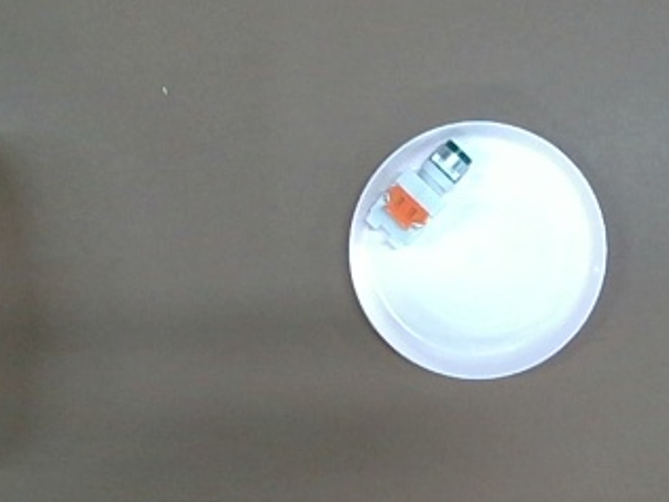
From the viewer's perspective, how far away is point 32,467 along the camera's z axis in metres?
0.657

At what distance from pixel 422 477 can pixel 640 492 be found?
16.5 cm

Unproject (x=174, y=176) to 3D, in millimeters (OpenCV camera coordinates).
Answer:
(-116, -54, 631)

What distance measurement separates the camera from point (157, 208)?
634 millimetres

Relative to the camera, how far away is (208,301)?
63.0 cm

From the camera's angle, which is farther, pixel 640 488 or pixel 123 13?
pixel 123 13

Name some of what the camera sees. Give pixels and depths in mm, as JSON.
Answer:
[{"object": "plate", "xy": [511, 299], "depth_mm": 593}]

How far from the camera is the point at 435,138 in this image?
0.584 m

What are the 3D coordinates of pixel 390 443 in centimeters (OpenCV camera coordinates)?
(4.3, 14.5, 61.2)

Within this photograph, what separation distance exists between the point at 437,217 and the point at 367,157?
67mm

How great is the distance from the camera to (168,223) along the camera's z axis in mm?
633

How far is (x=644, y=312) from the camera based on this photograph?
57.9cm

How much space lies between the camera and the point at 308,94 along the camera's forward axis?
0.613 m

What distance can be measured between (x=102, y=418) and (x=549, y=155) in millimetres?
389

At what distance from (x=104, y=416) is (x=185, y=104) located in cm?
24.3

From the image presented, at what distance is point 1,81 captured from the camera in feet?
2.130
